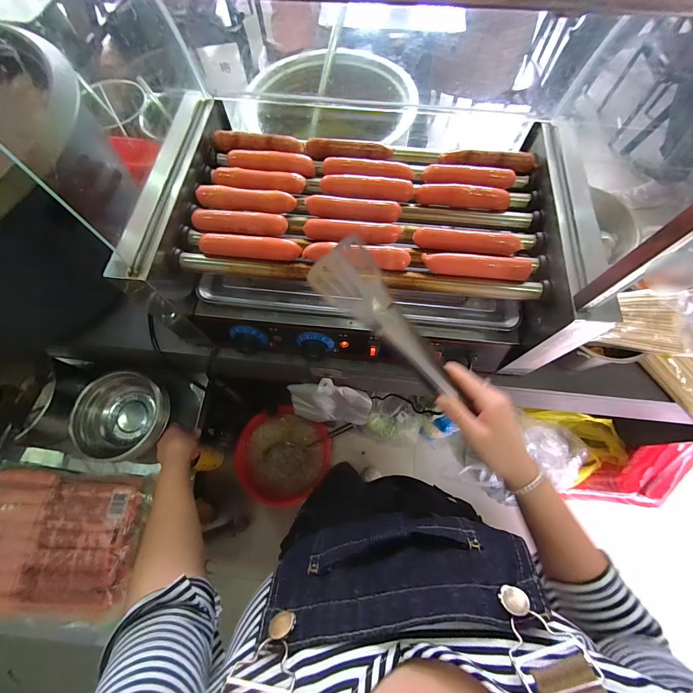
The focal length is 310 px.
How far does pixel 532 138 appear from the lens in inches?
18.08

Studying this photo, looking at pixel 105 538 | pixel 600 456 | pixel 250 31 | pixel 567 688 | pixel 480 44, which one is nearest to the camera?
pixel 567 688

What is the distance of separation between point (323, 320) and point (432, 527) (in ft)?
0.948

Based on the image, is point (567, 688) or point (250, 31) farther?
point (250, 31)

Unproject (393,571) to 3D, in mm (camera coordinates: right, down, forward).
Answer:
(35, 171, 238)

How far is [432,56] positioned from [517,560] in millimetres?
1815

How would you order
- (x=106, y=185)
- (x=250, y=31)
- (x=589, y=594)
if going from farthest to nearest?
(x=250, y=31) → (x=106, y=185) → (x=589, y=594)

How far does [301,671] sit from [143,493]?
51.3 centimetres

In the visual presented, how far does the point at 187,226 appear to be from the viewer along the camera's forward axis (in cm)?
41.6

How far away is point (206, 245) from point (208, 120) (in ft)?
0.708

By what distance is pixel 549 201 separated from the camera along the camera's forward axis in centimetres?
40.1

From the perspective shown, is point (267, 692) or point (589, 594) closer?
point (267, 692)

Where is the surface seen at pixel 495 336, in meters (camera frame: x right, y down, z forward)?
(0.212, -0.015, 0.447)

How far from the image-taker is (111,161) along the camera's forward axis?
19.51 inches

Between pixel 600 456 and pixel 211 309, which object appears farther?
pixel 600 456

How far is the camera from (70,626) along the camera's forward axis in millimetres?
476

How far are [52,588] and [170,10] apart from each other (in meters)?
0.825

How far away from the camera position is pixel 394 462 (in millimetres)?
1239

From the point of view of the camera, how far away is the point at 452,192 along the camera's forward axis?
41.8cm

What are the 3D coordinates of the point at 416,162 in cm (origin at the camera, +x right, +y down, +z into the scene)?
(10.1, -26.6, 45.3)

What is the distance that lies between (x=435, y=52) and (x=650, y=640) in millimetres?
1862

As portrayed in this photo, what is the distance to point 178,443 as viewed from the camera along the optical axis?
53.1cm

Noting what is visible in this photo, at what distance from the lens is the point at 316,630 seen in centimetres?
21.0
